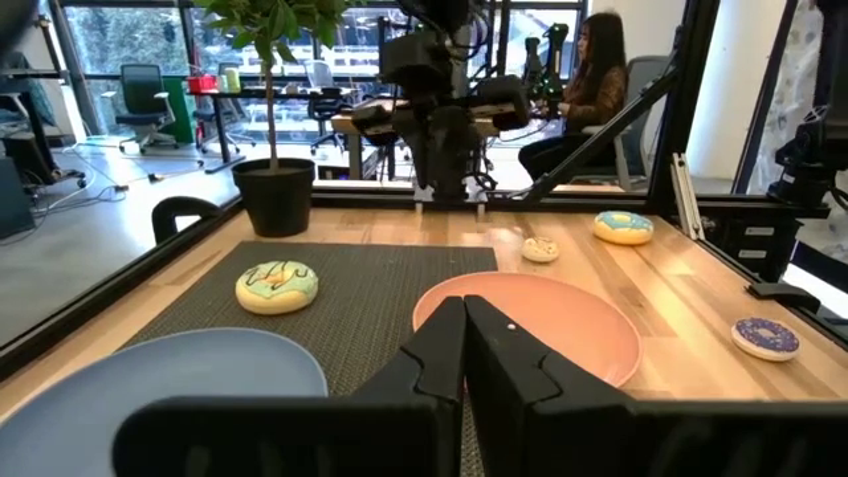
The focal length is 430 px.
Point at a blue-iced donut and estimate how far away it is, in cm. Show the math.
Pixel: (623, 227)
Edge pixels: (594, 224), (651, 231)
Apparent size = √((651 − 594)² + (231 − 224)²) = 57 px
True size ≈ 7.4 cm
Distance = focal length × true size ÷ apparent size = 430 × 7.4 ÷ 57 = 55.8 cm
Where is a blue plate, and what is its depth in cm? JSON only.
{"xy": [221, 362], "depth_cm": 32.7}
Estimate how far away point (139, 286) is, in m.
0.456
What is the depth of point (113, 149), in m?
4.176
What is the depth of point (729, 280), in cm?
49.2
